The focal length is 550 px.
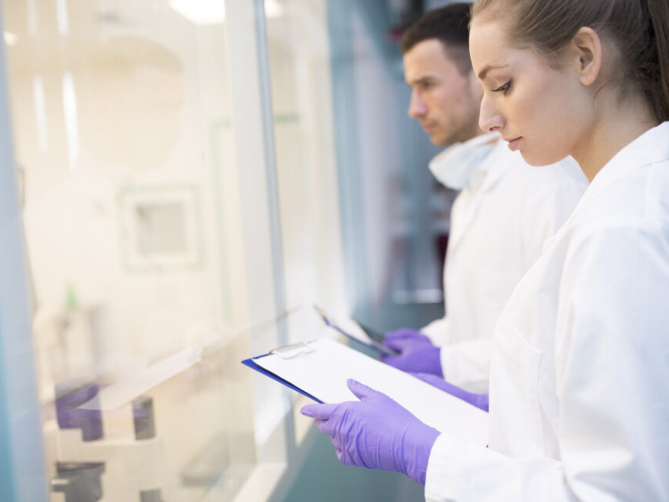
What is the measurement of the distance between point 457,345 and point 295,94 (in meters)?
0.99

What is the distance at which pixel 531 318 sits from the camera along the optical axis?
664 mm

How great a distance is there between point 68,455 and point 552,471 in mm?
590

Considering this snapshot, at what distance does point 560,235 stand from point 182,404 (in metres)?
0.70

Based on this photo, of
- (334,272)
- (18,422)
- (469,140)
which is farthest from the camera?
(334,272)

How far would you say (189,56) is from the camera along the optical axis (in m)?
1.10

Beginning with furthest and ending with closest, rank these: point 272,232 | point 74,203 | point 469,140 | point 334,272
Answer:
point 334,272, point 469,140, point 272,232, point 74,203

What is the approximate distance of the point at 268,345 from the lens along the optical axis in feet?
4.31

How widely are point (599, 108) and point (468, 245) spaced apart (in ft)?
2.85

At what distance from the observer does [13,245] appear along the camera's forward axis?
0.61m

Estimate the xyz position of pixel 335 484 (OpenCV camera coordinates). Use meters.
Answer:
(0.00, 0.58, 1.38)

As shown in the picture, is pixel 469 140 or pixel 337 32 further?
pixel 337 32

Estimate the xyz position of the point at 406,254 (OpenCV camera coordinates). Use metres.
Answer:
(0.58, 0.03, 4.44)

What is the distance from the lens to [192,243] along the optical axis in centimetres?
108

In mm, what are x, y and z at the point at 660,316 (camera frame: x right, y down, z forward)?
(320, 64, 533)

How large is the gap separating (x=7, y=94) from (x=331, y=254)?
5.75ft

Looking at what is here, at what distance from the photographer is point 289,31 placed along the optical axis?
68.4 inches

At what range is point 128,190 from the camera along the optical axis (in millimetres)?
873

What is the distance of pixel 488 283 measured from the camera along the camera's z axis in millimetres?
1379

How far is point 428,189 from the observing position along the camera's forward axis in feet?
14.8

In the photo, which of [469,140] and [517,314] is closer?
[517,314]

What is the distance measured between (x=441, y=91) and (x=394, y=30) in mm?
2709

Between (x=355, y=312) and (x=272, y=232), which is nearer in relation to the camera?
(x=272, y=232)
